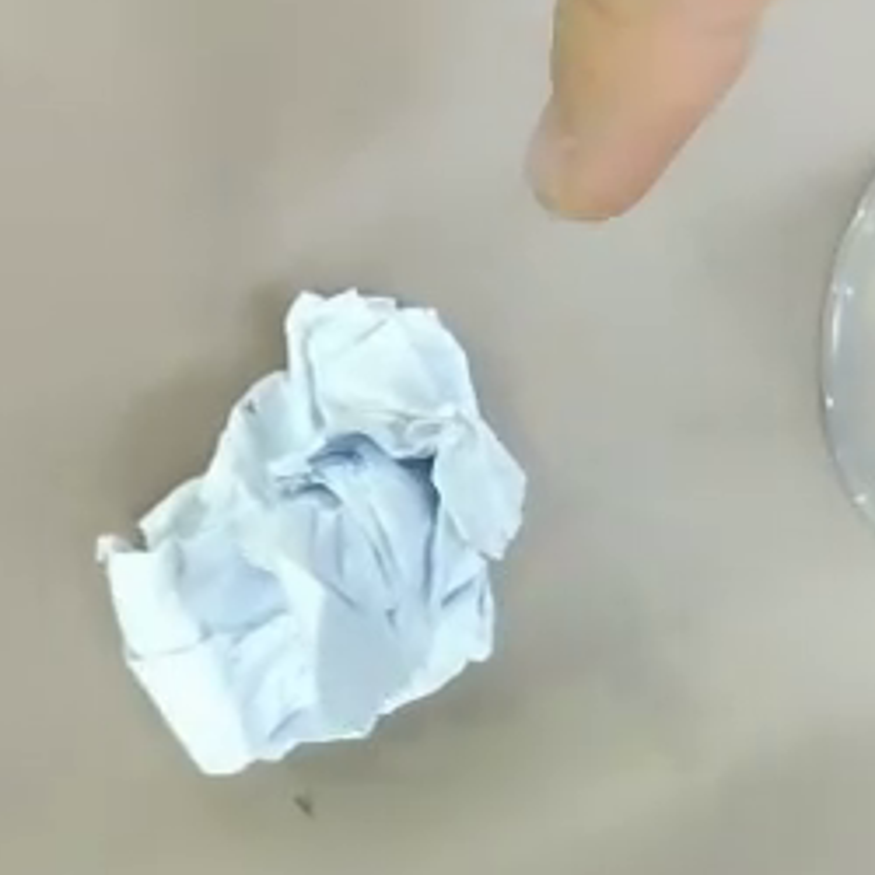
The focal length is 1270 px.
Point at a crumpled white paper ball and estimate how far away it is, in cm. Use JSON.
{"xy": [316, 575], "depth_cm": 14.9}
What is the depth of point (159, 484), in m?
0.181
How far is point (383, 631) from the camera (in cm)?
16.0
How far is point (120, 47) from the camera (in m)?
0.157
